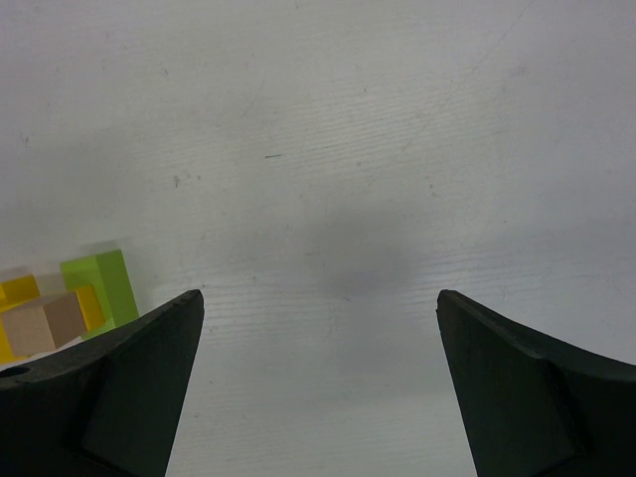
Operator: To slide the plain brown cube at pixel (x=41, y=325) to the nearest side edge of the photo, which way should it move, left or right?
Robot: left
Operator: Which half of the picture would contain the green block at pixel (x=102, y=270), left or right, after a flip that keeps the top and bottom edges where they are?
Robot: right
Operator: In a sideways sweep starting at the far left edge of the camera view, does the gripper line up with the green block at pixel (x=102, y=270) before or after its current spot?
Robot: before
Operator: If you cut the picture in two and binned the half with the yellow block at pixel (x=89, y=305), which half, left or right, did you bin?
Robot: left
